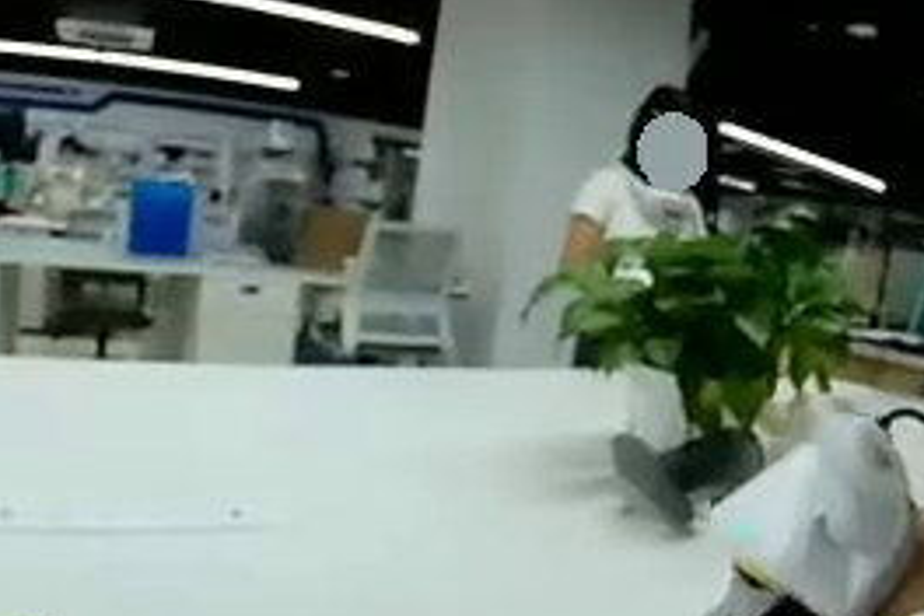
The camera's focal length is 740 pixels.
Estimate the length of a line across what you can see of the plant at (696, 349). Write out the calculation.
True span ≈ 21.7 cm
Opposite edges: (685, 241), (705, 432)
Span in pixels = √((705 - 685)² + (432 - 241)²) = 192 px
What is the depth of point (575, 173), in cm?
304.1
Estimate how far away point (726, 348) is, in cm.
75.0
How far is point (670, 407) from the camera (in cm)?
80.1
